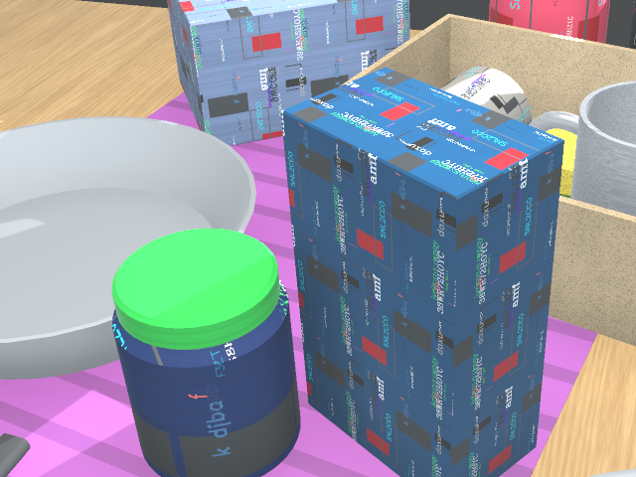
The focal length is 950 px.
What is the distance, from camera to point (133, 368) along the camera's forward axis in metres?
0.40

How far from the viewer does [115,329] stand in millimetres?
408

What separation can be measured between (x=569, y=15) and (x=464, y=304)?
0.38m

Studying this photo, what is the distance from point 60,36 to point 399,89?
60.4 centimetres

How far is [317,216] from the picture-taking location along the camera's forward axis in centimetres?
39.6

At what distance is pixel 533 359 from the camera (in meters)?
0.40

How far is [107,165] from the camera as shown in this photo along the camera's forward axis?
65.9 cm

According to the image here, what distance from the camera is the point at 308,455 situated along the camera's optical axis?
44.8 cm

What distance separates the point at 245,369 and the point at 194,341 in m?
0.03

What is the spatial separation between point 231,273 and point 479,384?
0.371 feet

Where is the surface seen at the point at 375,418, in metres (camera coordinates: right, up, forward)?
(0.026, -0.081, 0.428)

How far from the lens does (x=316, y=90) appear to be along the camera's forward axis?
0.70 metres

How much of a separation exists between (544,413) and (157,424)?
0.19 metres

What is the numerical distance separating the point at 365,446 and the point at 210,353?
0.336 feet

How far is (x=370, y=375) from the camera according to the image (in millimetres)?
416

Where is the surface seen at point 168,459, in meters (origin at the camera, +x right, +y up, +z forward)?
(-0.066, -0.098, 0.423)

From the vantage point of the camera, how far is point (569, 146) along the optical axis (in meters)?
0.61

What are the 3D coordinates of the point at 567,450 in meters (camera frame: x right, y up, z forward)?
(0.117, -0.099, 0.440)
